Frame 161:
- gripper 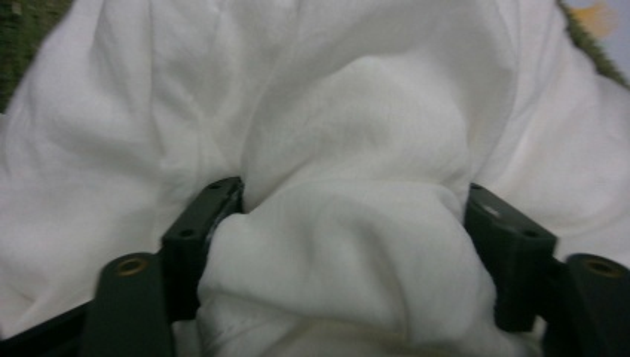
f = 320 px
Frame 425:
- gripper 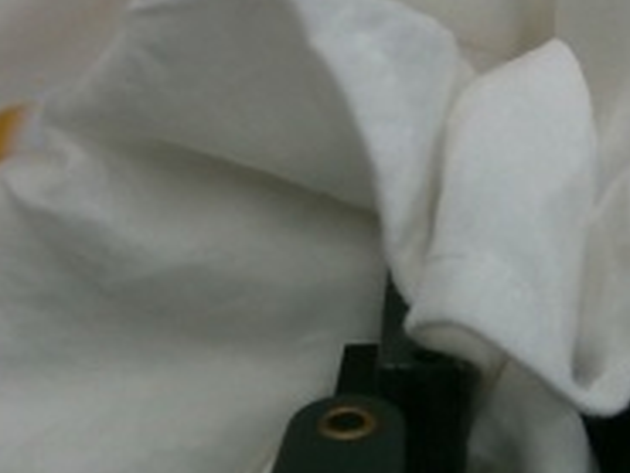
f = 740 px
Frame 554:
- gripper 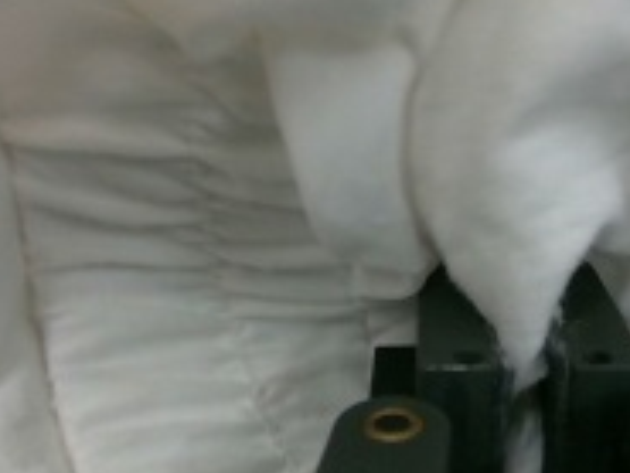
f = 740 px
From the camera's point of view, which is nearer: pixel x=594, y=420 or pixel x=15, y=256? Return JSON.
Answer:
{"value": "pixel x=594, y=420"}
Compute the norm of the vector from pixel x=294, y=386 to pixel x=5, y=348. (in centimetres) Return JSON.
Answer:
{"value_cm": 5.2}
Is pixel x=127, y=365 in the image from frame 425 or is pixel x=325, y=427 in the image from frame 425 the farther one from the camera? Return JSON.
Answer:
{"value": "pixel x=127, y=365 in the image from frame 425"}
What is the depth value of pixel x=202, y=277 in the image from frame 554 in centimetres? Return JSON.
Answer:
{"value_cm": 13.2}
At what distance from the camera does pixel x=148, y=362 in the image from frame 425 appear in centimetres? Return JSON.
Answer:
{"value_cm": 14.1}
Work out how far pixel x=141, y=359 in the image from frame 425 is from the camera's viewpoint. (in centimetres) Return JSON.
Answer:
{"value_cm": 14.1}
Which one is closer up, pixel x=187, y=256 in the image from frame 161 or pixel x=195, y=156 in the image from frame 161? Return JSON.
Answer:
{"value": "pixel x=187, y=256 in the image from frame 161"}
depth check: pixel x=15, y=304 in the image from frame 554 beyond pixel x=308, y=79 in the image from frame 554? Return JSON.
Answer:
{"value": true}
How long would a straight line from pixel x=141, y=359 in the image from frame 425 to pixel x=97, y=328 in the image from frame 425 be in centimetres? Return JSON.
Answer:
{"value_cm": 1.0}
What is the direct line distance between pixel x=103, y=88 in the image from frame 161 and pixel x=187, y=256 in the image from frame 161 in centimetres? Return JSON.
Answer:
{"value_cm": 7.5}
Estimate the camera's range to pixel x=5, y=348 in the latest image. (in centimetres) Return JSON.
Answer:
{"value_cm": 13.7}
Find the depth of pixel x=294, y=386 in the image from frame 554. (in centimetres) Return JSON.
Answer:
{"value_cm": 12.5}
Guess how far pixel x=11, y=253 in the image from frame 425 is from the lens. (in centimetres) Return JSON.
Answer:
{"value_cm": 14.1}
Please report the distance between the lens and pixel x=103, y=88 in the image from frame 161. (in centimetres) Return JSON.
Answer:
{"value_cm": 11.0}
